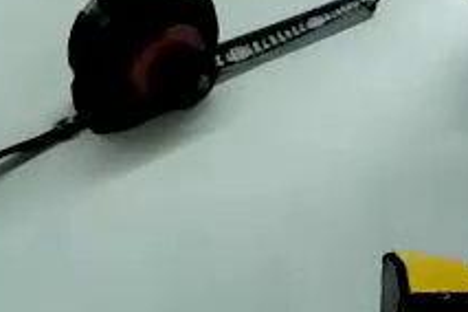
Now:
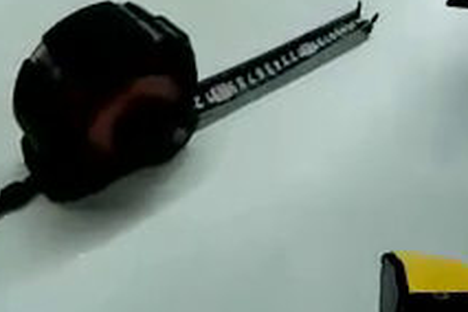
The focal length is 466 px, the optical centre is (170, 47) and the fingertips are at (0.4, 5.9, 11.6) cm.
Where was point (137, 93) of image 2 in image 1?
[170, 40]
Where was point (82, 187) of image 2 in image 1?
[121, 123]
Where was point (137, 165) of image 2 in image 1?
[167, 108]
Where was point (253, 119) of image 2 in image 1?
[266, 79]
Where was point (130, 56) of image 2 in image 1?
[164, 10]
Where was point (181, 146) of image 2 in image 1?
[204, 94]
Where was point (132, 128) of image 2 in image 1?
[165, 75]
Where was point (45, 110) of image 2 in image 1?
[93, 54]
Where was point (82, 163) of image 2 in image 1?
[122, 101]
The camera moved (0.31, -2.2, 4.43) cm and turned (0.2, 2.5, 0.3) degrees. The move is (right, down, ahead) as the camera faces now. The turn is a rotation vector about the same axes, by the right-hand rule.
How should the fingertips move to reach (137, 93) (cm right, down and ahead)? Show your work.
Same point in image 1: (170, 40)
Lens distortion: small
With the camera's turn undone = (170, 40) rotated by (-0.2, -2.5, -0.3) degrees = (150, 42)
Parallax in y = 42 − 93 = -51 px
Pixels from centre = 42 − 47 = -5 px
Depth = (focal length × move down − pixels from centre × move ahead) / parallax = (466 × (-2.2) − (-5) × 4.43) / (-51) = (-1025.2 − (-22.15)) / (-51) = -1003.05 / (-51) = 19.7 cm
Right of the camera = (x − centre x) × depth / focal length = (137 − 170) × 19.7 / 466 = -1.4 cm
Down from the camera = (y − centre y) × depth / focal length = (93 − 47) × 19.7 / 466 = 1.9 cm
Offset = (right, down, depth) − fingertips = (-1.4, 1.9, 19.7) − (0.4, 5.9, 11.6) = (-1.8, -4.0, 8.1) cm
If I closed now, would that point be between the fingertips? no
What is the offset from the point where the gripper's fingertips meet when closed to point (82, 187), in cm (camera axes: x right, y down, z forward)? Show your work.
Same point in image 1: (121, 123)
Lens distortion: too large to triangulate
Estimated depth ≈ 20.9 cm
Right of the camera ≈ -4.1 cm
Down from the camera ≈ 6.6 cm
Offset = (right, down, depth) − fingertips = (-4.1, 6.6, 20.9) − (0.4, 5.9, 11.6) = (-4.5, 0.7, 9.3) cm
If I closed now, would that point be between the fingertips? no
